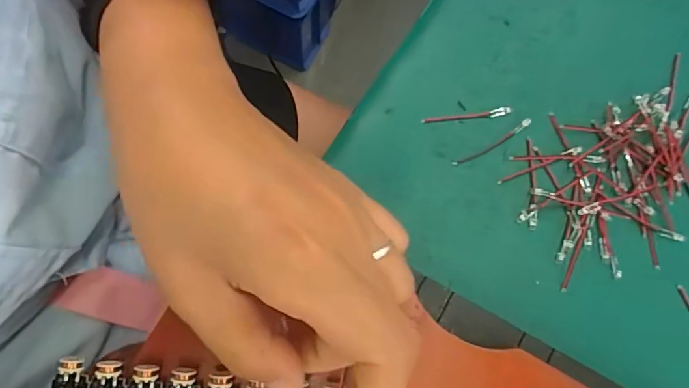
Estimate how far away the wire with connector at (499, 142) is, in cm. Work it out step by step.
Opposite edges: (454, 165), (531, 120)
Real size ≈ 4.9 cm
Size in pixels = √((531 − 454)² + (165 − 120)²) = 89 px
Focal length ≈ 480 px
Depth = focal length × real size ÷ size in pixels = 480 × 4.9 ÷ 89 = 26.4 cm
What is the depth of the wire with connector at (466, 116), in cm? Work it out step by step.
Opposite edges: (422, 123), (511, 110)
Real size ≈ 5.1 cm
Size in pixels = √((511 − 422)² + (123 − 110)²) = 90 px
Depth = focal length × real size ÷ size in pixels = 480 × 5.1 ÷ 90 = 27.2 cm
